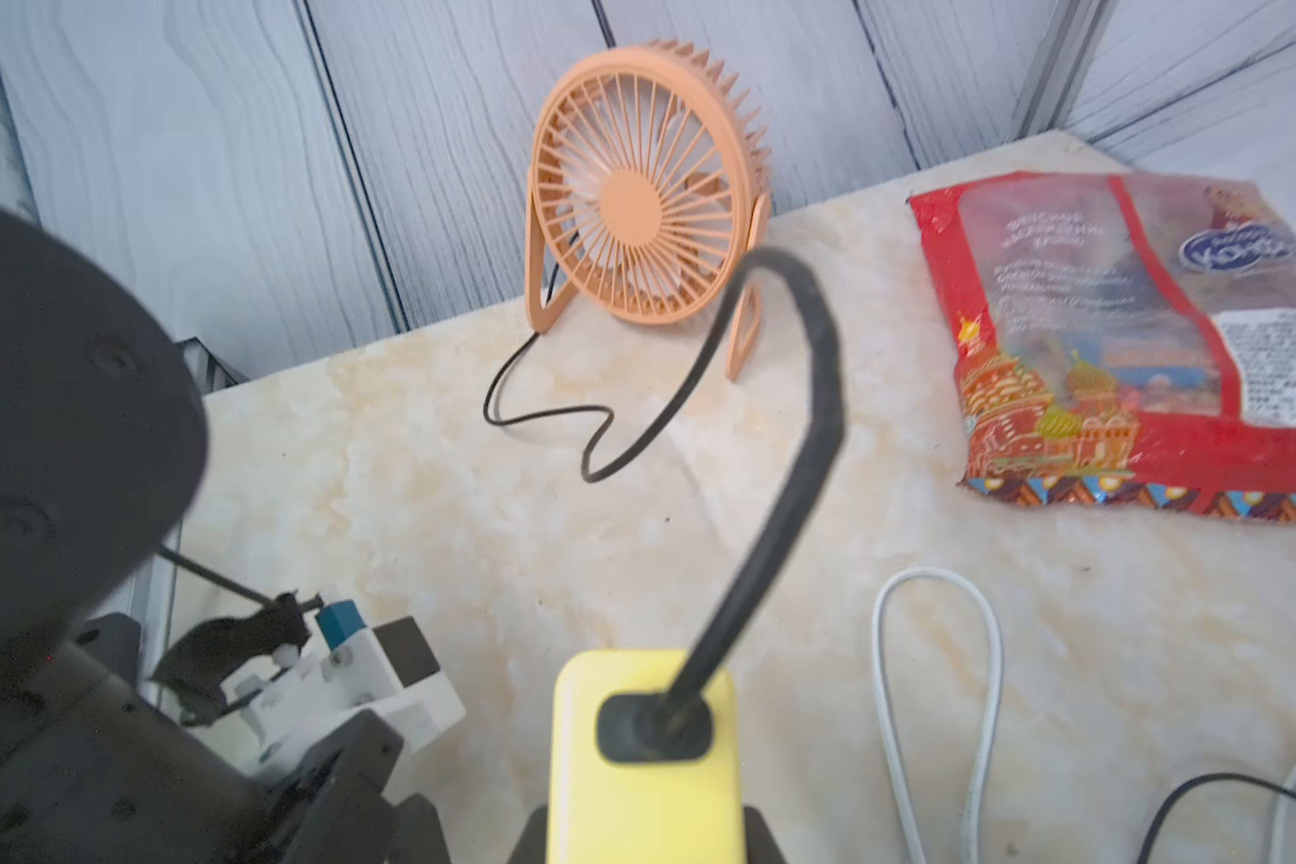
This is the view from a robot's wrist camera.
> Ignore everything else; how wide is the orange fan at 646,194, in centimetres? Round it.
roughly 13 cm
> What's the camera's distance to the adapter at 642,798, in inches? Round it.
It's about 3 in away.
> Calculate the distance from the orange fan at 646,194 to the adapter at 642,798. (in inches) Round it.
~12 in
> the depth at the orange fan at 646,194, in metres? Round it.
That's 0.31 m.
